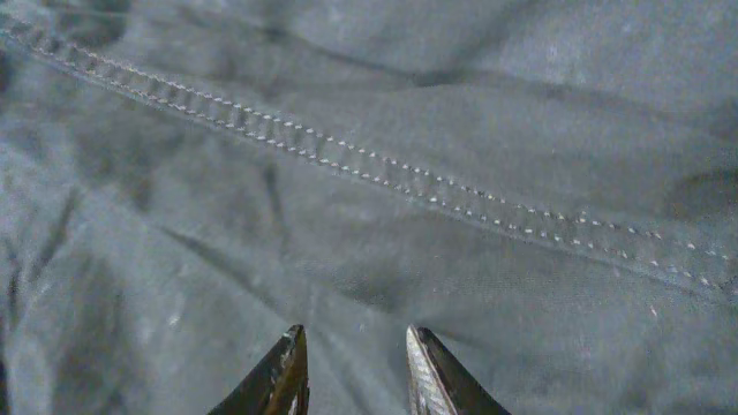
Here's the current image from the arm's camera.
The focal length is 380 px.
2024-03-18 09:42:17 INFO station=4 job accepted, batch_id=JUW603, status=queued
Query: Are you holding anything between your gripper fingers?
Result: No, there is nothing gripped between my fingers.
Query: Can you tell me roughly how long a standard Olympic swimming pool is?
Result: An Olympic swimming pool is 50 metres long.
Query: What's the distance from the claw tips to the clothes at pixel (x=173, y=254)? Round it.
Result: approximately 10 cm
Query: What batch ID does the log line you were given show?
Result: JUW603
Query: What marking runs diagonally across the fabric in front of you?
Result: A double row of stitching
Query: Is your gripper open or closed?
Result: Open
